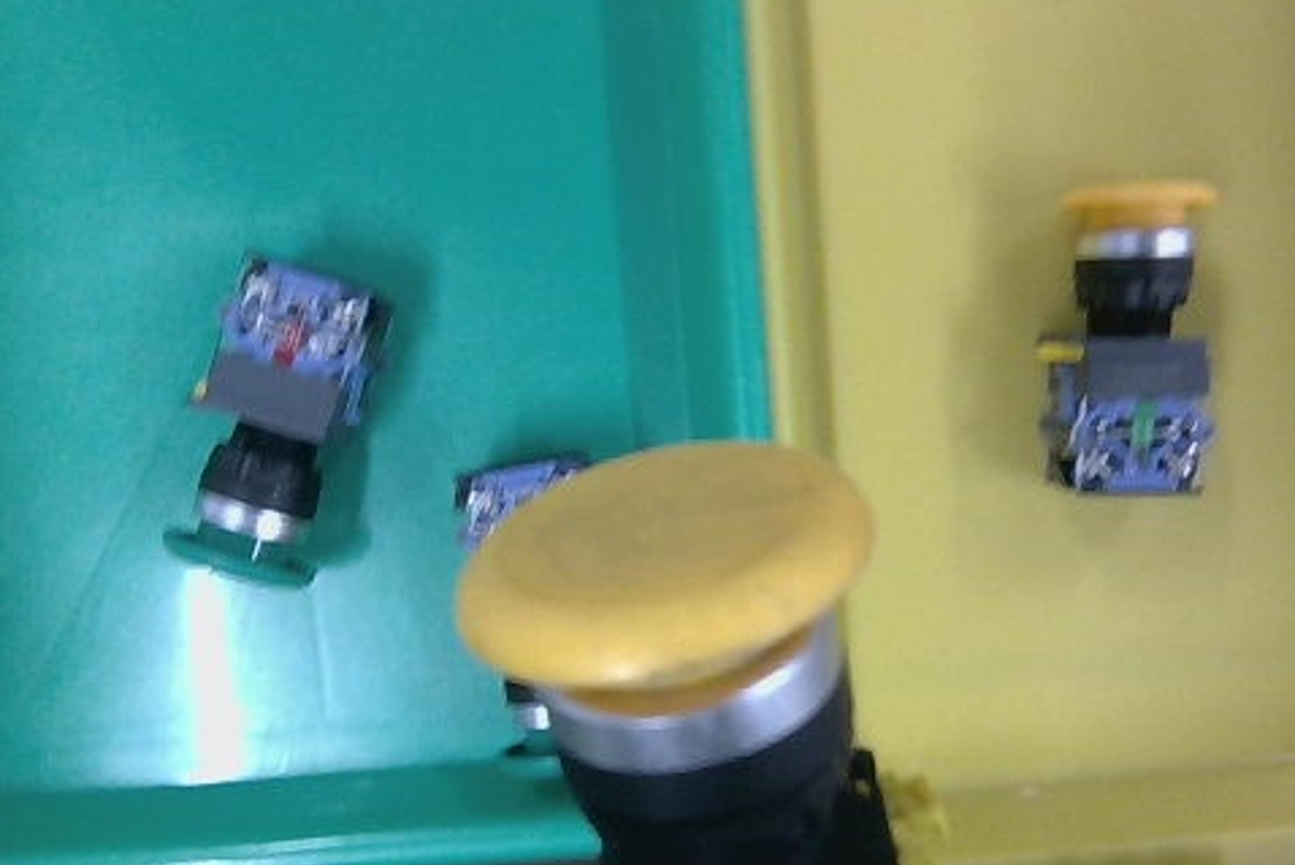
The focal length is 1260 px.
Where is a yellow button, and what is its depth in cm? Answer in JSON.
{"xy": [678, 559], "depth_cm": 11.6}
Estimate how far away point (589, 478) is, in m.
0.14
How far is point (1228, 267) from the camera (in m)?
0.34
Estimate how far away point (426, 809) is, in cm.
33.3
